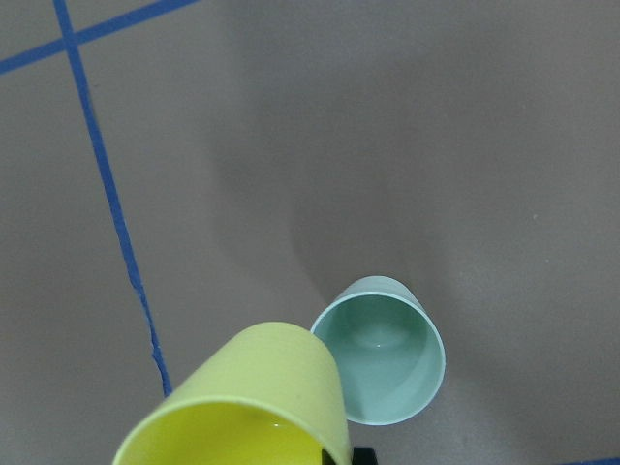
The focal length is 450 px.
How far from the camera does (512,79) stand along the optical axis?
294 mm

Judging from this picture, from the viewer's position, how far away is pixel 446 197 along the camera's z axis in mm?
310

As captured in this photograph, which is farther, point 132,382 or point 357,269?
point 132,382

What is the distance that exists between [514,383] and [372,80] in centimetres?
23.6

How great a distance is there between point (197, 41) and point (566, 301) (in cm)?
31.9

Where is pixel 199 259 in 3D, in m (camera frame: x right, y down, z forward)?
(-0.086, 0.022, 0.348)

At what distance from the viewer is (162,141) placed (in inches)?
13.42

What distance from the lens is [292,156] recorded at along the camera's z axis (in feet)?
1.067

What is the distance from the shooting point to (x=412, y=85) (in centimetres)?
30.5

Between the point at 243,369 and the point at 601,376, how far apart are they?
0.281 m

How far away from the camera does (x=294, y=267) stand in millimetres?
335

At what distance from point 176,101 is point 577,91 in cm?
27.7

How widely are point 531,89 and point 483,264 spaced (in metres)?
0.120

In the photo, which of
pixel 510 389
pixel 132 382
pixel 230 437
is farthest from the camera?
pixel 132 382

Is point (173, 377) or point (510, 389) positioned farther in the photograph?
point (173, 377)

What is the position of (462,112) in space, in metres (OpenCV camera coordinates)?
(0.103, -0.080, 0.302)

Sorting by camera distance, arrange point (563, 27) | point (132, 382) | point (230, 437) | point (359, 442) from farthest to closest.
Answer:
point (132, 382)
point (359, 442)
point (563, 27)
point (230, 437)

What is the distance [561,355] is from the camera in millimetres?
310

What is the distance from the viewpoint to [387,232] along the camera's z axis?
32.0 centimetres

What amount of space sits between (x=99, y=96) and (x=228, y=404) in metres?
0.271

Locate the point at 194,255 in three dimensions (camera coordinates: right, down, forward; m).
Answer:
(-0.090, 0.019, 0.348)

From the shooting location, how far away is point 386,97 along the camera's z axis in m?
0.309

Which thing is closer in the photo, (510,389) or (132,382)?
(510,389)
